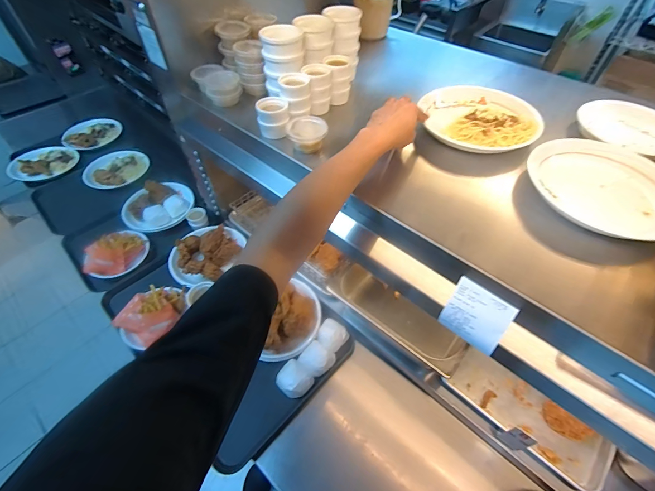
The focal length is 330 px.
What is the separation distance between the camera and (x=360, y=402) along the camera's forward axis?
0.78 metres

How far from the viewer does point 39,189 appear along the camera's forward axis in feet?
3.62

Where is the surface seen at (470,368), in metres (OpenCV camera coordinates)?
(0.323, 0.279, 0.745)

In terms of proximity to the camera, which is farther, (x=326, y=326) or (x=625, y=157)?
(x=326, y=326)

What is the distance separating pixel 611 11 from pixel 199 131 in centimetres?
213.2

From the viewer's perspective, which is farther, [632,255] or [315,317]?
[315,317]

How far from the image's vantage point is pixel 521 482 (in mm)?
695

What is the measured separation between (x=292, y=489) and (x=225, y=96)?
813 mm

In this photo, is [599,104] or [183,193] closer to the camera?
[599,104]

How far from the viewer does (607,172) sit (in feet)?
1.71

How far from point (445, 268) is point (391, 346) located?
0.42 metres

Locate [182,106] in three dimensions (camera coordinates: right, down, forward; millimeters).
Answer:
(-336, -321, 762)

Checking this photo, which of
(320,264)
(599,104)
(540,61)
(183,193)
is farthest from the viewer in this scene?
(540,61)

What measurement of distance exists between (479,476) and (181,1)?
1.80m

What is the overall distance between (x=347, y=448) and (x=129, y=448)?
59.7 cm

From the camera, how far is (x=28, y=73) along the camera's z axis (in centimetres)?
157.7

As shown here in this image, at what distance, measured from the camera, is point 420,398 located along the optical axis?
775mm

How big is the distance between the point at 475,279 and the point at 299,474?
1.790 ft

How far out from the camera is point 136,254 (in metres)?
0.95

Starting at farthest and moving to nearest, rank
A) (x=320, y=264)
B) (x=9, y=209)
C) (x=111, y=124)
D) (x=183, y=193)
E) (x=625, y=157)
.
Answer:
(x=9, y=209)
(x=111, y=124)
(x=183, y=193)
(x=320, y=264)
(x=625, y=157)

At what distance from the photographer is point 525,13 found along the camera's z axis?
198.3cm

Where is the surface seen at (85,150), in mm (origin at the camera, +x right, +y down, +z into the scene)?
(-922, -361, 1255)

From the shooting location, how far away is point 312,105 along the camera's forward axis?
645 mm
